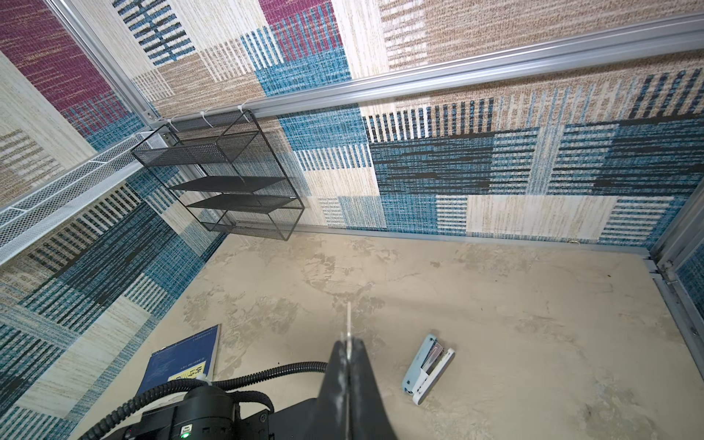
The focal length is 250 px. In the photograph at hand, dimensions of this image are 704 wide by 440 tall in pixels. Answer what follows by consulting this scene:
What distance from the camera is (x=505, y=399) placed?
1.285 ft

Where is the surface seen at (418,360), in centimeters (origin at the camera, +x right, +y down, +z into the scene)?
(12.5, 23.8, 43.7)

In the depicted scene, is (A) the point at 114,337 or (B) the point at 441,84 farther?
(A) the point at 114,337

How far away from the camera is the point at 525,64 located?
13.43 inches

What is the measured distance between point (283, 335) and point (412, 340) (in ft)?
0.956

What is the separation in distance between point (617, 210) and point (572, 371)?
305 millimetres

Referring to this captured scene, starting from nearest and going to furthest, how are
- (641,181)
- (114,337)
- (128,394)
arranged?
(641,181) → (128,394) → (114,337)

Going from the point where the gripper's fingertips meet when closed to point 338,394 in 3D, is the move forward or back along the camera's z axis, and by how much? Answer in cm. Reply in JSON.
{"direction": "back", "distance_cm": 2.6}

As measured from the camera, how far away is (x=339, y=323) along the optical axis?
55.7 cm

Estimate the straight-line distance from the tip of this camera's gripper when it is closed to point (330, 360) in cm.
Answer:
1.6

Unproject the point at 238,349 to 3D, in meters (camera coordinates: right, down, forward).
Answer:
(-0.259, 0.293, 0.584)

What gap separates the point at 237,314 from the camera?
25.83 inches

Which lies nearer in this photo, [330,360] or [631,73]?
[330,360]

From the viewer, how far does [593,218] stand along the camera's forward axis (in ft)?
1.658

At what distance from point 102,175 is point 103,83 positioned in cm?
24.4

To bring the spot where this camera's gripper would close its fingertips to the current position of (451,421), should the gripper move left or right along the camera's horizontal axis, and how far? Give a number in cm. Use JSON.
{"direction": "right", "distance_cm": 16.4}

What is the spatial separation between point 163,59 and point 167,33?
0.069m

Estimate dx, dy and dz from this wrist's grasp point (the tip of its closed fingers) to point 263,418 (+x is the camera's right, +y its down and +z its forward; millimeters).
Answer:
(-83, 136, 150)

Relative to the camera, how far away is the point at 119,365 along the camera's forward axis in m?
0.695

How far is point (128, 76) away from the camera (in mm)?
659

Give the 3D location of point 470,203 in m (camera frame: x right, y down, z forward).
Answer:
(0.288, -0.029, 0.585)

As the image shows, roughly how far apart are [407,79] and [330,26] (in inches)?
6.33

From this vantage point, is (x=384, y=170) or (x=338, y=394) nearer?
(x=338, y=394)

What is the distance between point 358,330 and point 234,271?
453 millimetres

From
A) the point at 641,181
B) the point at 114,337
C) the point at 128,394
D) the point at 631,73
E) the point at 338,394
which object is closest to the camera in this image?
the point at 338,394

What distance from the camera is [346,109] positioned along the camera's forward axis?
532 millimetres

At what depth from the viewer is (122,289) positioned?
2.287ft
